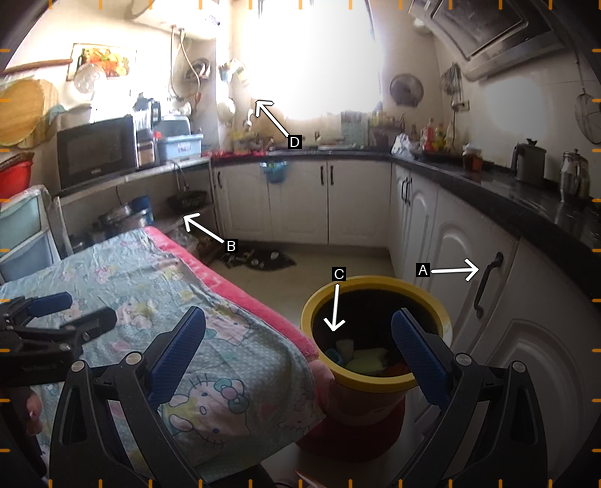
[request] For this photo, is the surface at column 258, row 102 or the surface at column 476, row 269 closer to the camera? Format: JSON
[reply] {"estimate": "surface at column 476, row 269"}
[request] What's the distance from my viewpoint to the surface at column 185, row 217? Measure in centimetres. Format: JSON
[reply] {"estimate_cm": 135.1}
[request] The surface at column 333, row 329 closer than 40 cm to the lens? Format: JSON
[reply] {"estimate": false}
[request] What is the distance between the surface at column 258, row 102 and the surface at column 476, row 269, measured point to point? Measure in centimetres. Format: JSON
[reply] {"estimate_cm": 208.6}
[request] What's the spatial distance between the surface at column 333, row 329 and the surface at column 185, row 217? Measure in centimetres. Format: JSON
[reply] {"estimate_cm": 124.0}
